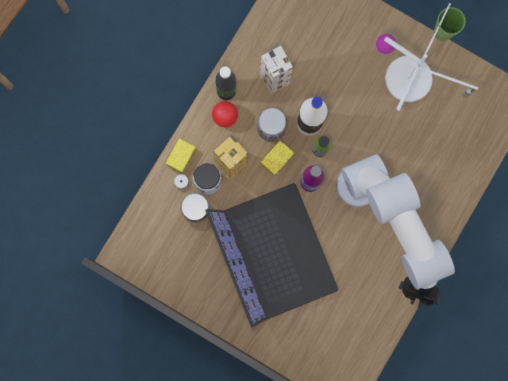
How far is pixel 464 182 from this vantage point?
9.241 feet

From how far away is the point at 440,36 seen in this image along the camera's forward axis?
2661mm

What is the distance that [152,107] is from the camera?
371.0 centimetres

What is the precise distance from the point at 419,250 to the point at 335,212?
45.5 cm

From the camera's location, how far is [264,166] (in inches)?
109.72

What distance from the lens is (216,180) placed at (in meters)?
2.693

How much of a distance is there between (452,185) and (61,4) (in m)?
1.731

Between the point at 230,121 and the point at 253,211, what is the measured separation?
0.277 meters

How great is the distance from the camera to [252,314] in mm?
2584

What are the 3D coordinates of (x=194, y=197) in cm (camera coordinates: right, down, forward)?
(-17.5, 2.0, 276.5)

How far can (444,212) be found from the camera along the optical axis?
2.805 meters

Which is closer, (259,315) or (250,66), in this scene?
(259,315)

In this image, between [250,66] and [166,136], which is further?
[166,136]

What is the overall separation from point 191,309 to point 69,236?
1.048m

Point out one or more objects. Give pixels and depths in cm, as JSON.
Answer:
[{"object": "box", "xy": [275, 69], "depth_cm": 263.7}]

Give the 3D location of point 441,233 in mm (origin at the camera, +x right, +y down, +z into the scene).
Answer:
(562, 129, 2797)

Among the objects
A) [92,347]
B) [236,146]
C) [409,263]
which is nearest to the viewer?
[409,263]

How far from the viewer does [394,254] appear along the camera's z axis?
109.75 inches
